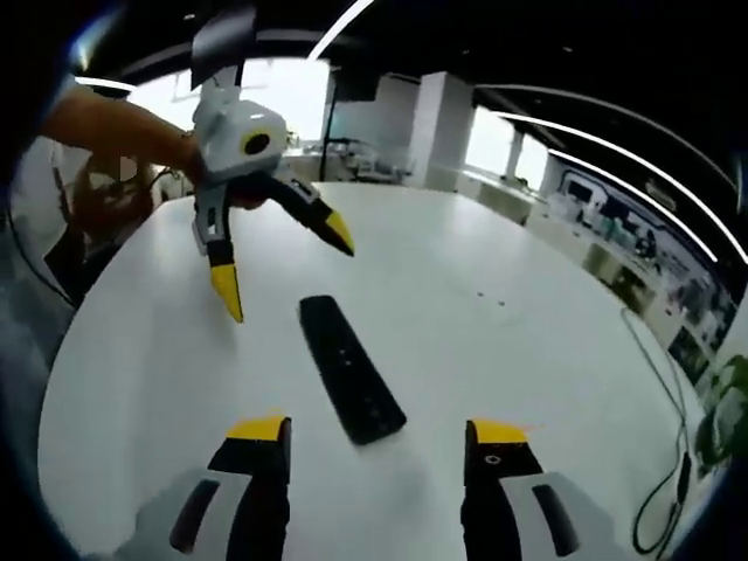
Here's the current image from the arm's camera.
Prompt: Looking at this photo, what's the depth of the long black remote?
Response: 6.0 inches.

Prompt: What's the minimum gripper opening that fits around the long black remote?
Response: 1.6 inches.

